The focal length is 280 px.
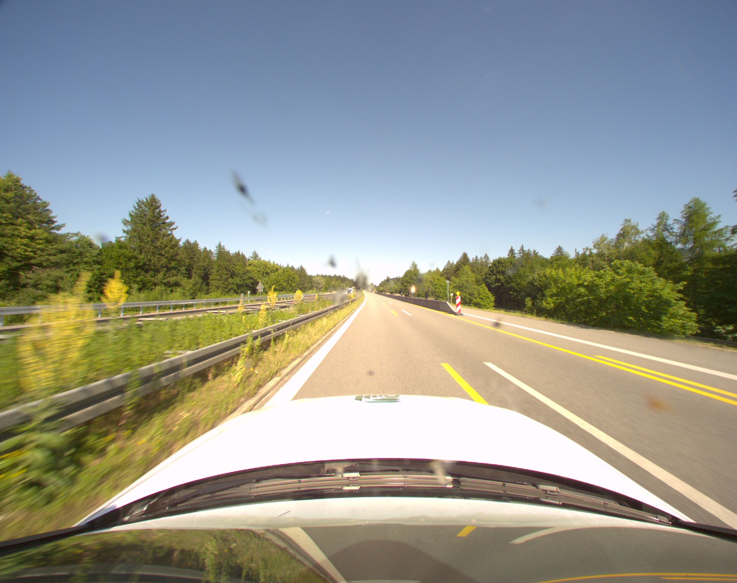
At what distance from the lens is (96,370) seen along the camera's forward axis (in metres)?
2.73

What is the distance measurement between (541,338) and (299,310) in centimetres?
876

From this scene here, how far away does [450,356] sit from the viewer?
638 centimetres

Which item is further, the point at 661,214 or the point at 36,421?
the point at 661,214

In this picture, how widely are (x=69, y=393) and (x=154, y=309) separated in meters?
24.5

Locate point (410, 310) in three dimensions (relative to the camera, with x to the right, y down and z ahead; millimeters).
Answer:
(2910, 1641, 21704)

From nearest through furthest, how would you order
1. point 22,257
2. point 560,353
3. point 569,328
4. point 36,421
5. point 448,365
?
point 36,421
point 448,365
point 560,353
point 569,328
point 22,257

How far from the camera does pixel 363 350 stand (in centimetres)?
723

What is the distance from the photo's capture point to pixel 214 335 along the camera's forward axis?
4.80 metres

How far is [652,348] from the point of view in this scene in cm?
684

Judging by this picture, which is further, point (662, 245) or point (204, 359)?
point (662, 245)

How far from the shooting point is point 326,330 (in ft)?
32.6

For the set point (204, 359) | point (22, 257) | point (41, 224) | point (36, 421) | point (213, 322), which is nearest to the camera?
point (36, 421)

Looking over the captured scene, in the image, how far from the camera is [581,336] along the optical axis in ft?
28.8

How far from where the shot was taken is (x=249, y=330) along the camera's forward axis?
540cm

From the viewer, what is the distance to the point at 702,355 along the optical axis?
6.09m

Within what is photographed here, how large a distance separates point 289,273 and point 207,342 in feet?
217

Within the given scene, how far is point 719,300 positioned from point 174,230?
63.3 m

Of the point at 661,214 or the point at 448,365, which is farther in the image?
the point at 661,214

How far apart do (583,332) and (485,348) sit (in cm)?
484

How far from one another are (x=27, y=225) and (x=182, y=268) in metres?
16.0

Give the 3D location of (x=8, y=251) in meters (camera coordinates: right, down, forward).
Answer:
(-37.69, -3.92, 28.43)

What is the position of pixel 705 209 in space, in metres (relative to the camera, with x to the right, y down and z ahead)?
(31.89, -7.59, 26.54)
